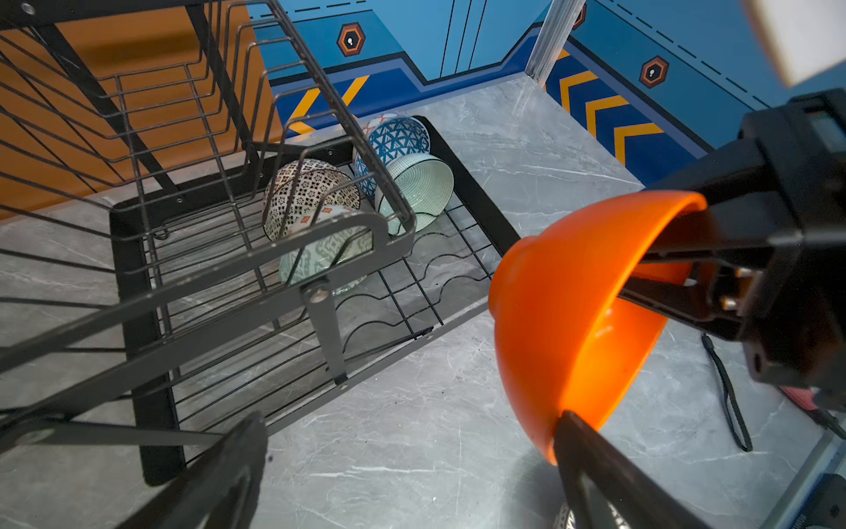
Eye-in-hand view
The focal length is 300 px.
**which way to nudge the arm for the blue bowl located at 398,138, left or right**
Left, as far as I can tell.

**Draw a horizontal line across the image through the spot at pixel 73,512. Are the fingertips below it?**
No.

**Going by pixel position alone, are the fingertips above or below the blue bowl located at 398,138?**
The fingertips appear below the blue bowl located at 398,138 in the photo.

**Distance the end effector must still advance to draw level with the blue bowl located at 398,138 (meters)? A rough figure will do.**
About 0.34 m.

